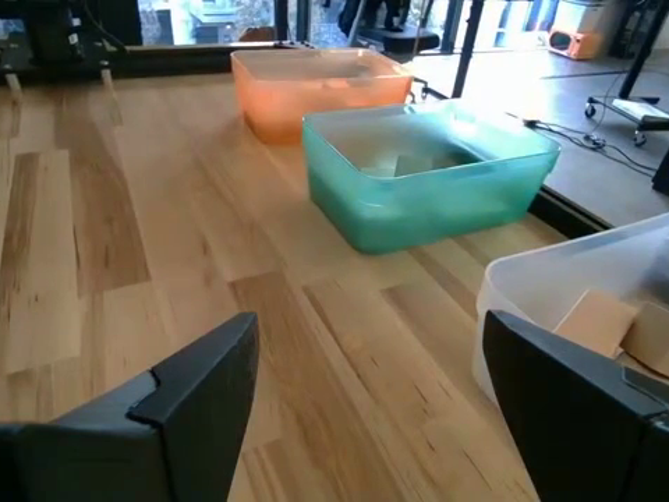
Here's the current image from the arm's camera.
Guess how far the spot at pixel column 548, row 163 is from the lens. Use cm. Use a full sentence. Along the camera's viewing axis, the spot at pixel column 548, row 163 is 36.2 cm out.
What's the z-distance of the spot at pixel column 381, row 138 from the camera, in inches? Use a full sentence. The depth of the spot at pixel column 381, row 138 is 16.5 in.
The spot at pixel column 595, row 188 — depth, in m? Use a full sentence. Relative to the camera, the spot at pixel column 595, row 188 sits at a depth of 2.438 m.
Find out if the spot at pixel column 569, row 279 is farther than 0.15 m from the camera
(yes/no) Yes
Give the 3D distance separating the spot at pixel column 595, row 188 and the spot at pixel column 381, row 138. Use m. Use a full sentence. The real-world distance between the spot at pixel column 595, row 188 and the spot at pixel column 381, row 138 is approximately 2.450 m.
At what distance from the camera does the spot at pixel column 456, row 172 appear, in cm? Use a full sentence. From the viewpoint of this photo, the spot at pixel column 456, row 172 is 31.5 cm away.
